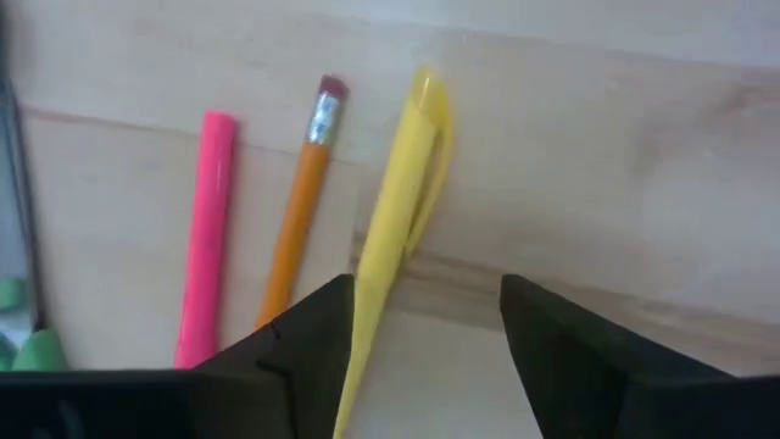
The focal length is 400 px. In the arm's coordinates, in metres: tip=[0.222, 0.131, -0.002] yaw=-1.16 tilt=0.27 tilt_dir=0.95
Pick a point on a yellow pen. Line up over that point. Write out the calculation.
Yellow pen: at (396, 232)
Spot straight below the gripper: (430, 272)
Error right in the image ≈ -0.011 m
Error up in the image ≈ 0.013 m
Image right, in the arm's axes = (cos(yaw), sin(yaw)) = (cos(-1.16), sin(-1.16)) = (0.399, -0.917)
Image up, in the arm's axes = (-sin(yaw), cos(yaw)) = (0.917, 0.399)
Move = error right × image right + error up × image up = -0.011 × (0.399, -0.917) + 0.013 × (0.917, 0.399) = (0.008, 0.015) m
Goal = tip + move = (0.222, 0.131) + (0.008, 0.015) = (0.230, 0.146) m
Length of the move = √(0.008² + 0.015²) = 0.017 m
Already lined up (within 0.02 m)? 0.017 < 0.02, so yes
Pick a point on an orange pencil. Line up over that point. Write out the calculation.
Orange pencil: at (299, 195)
Spot straight below the gripper: (430, 272)
Error right in the image ≈ -0.042 m
Error up in the image ≈ 0.024 m
Image right, in the arm's axes = (cos(yaw), sin(yaw)) = (cos(-1.16), sin(-1.16)) = (0.399, -0.917)
Image up, in the arm's axes = (-sin(yaw), cos(yaw)) = (0.917, 0.399)
Move = error right × image right + error up × image up = -0.042 × (0.399, -0.917) + 0.024 × (0.917, 0.399) = (0.005, 0.048) m
Goal = tip + move = (0.222, 0.131) + (0.005, 0.048) = (0.227, 0.179) m
Length of the move = √(0.005² + 0.048²) = 0.048 m
Already lined up (within 0.02 m)? 0.048 ≥ 0.02, so no
